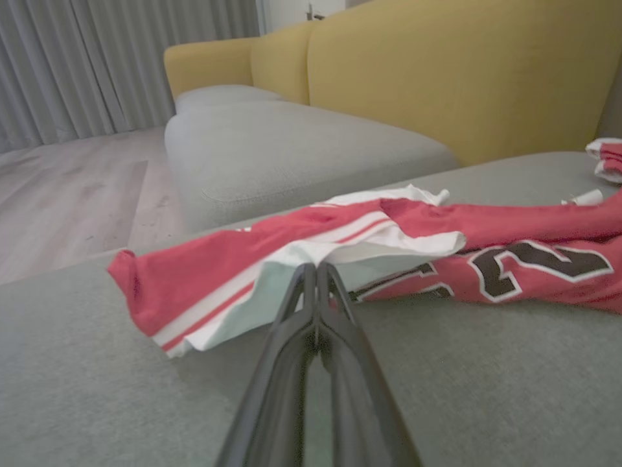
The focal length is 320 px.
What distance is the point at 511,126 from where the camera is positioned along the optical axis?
2.050 ft

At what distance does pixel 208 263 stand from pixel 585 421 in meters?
0.197

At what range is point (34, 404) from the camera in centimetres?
15.7

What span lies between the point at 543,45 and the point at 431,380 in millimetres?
670

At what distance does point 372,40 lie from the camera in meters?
0.961

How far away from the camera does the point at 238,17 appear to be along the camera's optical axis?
3.085m

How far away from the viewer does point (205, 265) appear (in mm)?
177

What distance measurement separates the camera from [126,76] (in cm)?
295.3

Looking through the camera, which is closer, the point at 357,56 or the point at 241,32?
the point at 357,56

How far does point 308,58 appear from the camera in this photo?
145.2 cm

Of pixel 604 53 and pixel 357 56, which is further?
pixel 357 56

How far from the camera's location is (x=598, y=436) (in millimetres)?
124

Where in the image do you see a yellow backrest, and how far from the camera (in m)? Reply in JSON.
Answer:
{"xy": [451, 65], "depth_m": 0.698}

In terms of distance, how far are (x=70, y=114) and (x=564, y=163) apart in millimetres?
3701

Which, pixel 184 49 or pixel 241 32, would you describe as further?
pixel 241 32

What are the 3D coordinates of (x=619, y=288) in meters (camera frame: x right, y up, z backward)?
(0.173, -0.031, -0.168)

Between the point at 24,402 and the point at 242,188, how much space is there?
41.0 cm

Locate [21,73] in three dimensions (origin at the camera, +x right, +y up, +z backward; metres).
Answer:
(-2.484, 1.372, -2.660)
